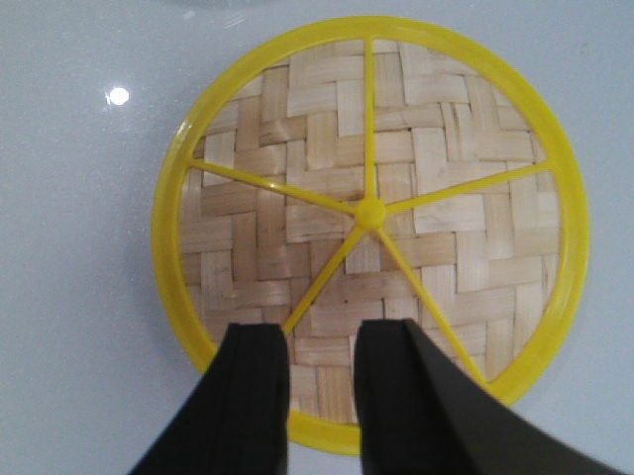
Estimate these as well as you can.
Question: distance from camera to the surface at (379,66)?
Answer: I'd say 9.9 in.

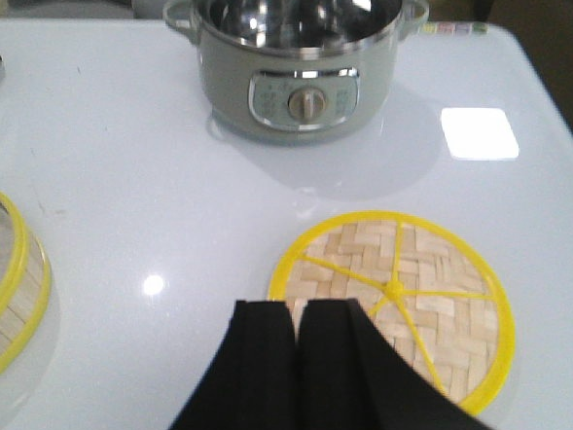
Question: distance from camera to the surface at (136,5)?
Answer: I'd say 30.8 in.

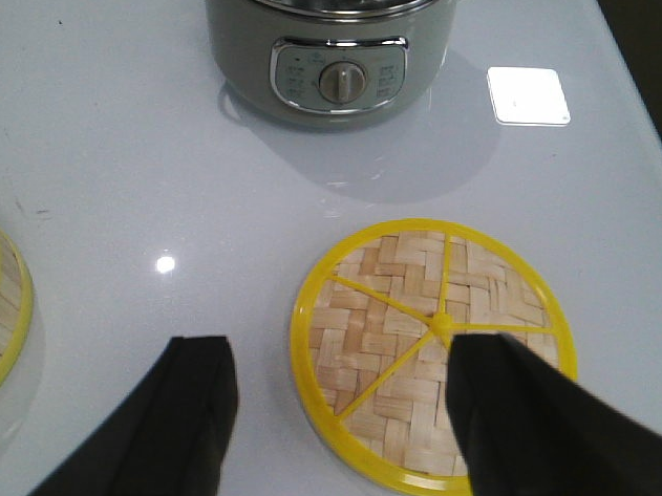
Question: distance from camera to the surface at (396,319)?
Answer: I'd say 15.5 in.

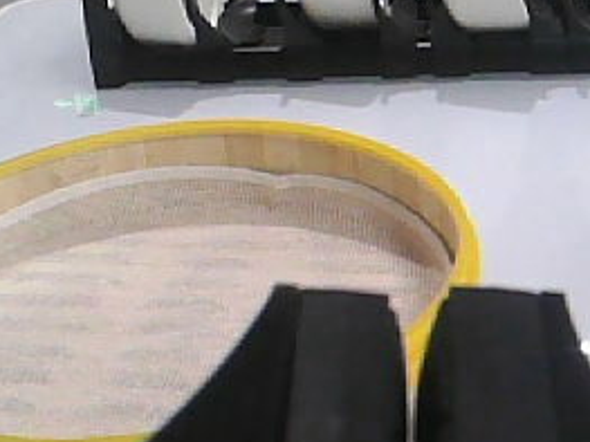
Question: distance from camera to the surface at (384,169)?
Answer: I'd say 17.9 in.

